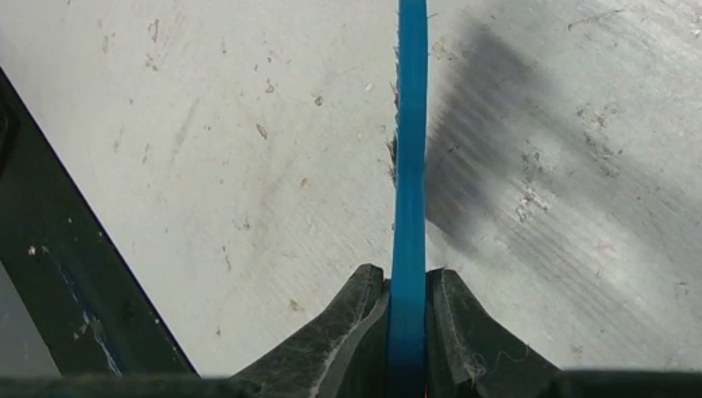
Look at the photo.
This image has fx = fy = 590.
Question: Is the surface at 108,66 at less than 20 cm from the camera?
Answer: No

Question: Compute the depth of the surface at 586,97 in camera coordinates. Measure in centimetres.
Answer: ~21.2 cm

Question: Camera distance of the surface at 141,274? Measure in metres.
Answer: ~0.416 m

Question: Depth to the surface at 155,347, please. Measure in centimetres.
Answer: ~40.8 cm

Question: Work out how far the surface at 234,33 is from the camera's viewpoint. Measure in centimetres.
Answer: ~34.2 cm

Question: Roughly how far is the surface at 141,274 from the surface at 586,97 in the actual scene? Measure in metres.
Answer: ~0.320 m

